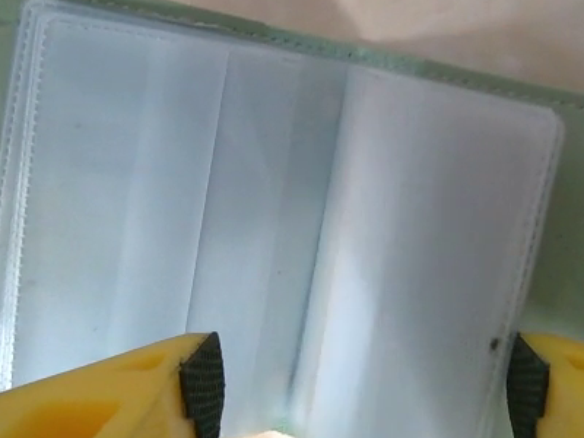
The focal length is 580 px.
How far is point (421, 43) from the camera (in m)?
0.134
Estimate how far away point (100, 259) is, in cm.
11.7
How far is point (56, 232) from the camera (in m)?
0.113
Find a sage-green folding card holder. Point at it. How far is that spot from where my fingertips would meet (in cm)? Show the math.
Where the fingertips would meet: pixel (366, 362), depth: about 9.3 cm
Sage-green folding card holder: pixel (38, 28), depth: about 10.7 cm
Ahead = object depth - fingertip depth = 10.7 - 9.3 = 1.4 cm
Right of the fingertips: about -6.2 cm
Down from the fingertips: about -5.7 cm
Straight-line distance = sqrt(ahead^2 + right^2 + down^2) = sqrt(1.4^2 + (-6.2)^2 + (-5.7)^2) = 8.5 cm
